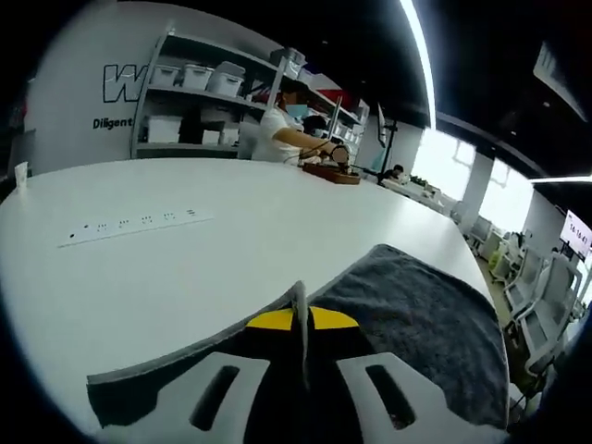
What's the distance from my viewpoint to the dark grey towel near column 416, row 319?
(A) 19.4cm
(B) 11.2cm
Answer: (A) 19.4cm
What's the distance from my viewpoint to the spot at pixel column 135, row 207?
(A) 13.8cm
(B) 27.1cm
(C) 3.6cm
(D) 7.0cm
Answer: (B) 27.1cm
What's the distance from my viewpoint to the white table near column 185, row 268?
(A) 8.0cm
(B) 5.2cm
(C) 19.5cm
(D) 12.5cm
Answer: (C) 19.5cm
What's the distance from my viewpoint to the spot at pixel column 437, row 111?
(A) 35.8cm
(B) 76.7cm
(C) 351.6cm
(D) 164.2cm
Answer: (C) 351.6cm
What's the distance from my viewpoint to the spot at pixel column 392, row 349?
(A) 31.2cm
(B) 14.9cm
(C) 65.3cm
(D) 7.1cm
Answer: (B) 14.9cm
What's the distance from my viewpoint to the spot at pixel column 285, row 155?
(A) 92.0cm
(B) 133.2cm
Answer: (B) 133.2cm
